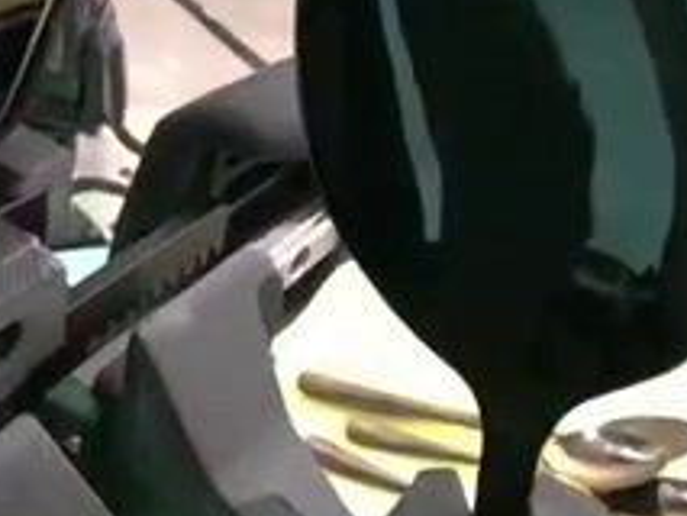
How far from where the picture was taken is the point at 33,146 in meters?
0.139

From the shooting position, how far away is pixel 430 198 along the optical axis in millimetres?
88

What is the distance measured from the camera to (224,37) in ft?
10.746

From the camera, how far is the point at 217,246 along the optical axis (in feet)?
0.539

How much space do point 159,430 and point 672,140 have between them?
0.071m

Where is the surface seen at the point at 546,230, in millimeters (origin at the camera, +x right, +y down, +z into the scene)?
(17, -2, 86)

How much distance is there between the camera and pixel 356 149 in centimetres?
9.0

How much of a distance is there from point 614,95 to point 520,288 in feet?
0.058

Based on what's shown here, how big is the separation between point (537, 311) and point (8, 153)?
0.257ft

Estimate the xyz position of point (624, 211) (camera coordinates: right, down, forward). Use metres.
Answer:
(0.022, -0.004, 0.083)

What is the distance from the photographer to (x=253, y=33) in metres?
3.323

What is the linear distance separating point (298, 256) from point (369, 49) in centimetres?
9.7

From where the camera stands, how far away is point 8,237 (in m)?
0.123

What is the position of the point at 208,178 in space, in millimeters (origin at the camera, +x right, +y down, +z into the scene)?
(-21, -12, 166)

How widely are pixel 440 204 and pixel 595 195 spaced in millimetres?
13

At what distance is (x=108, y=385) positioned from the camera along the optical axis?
130mm

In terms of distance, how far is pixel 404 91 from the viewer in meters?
0.087
